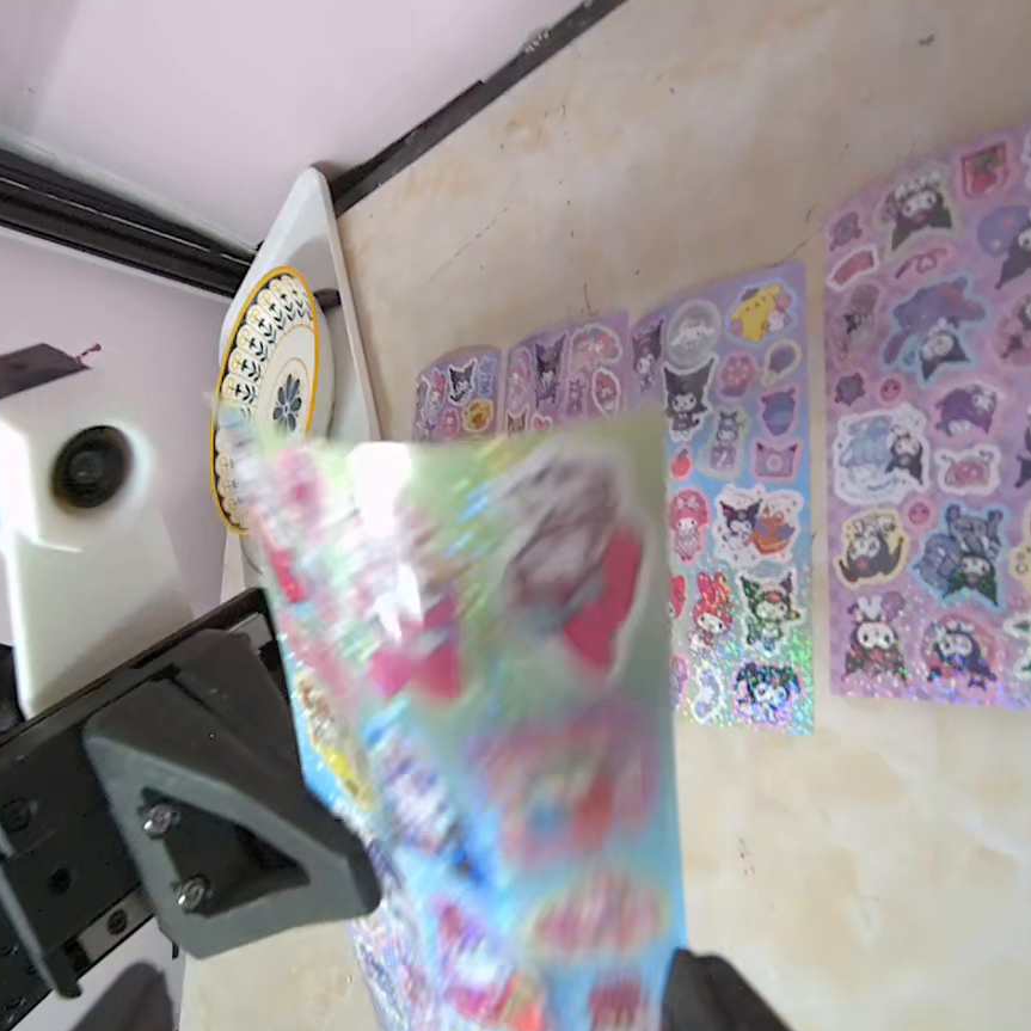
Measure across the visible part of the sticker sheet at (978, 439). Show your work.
Actual size ≈ 17.1 cm
Edges: (964, 142), (992, 705)
Size in pixels = √((992 − 964)² + (705 − 142)²) = 564 px
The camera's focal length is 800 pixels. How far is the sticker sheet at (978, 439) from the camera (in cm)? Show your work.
Distance = focal length × actual size / size in pixels = 800 × 17.1 / 564 = 24.3 cm
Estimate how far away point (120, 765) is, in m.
0.191
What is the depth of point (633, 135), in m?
0.394
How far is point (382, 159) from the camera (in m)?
0.636
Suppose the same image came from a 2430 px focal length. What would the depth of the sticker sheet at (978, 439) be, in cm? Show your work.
Distance = focal length × actual size / size in pixels = 2430 × 17.1 / 564 = 73.7 cm
